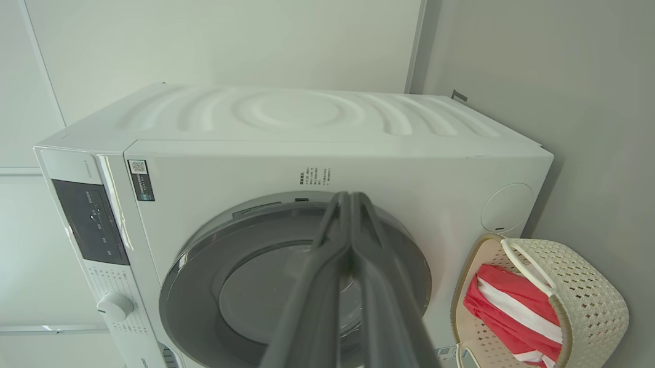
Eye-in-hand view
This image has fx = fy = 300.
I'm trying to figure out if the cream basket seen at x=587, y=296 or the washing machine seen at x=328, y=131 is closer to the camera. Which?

It looks like the cream basket is nearer.

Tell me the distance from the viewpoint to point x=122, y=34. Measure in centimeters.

Roughly 93.4 centimeters from the viewpoint.

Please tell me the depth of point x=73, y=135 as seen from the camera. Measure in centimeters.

That's 46.8 centimeters.

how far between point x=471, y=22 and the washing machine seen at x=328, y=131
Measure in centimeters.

I get 62.6 centimeters.

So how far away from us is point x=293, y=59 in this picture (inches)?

That's 38.9 inches.

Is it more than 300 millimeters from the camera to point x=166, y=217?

yes

